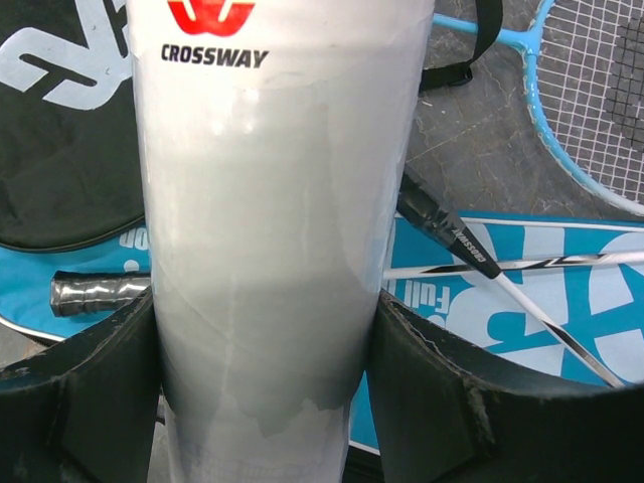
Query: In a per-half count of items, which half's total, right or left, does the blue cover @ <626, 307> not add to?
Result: left
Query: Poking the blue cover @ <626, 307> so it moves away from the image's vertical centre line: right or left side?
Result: left
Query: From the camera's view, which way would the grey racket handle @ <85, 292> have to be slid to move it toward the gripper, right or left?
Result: right
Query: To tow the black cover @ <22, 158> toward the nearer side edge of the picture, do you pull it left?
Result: yes
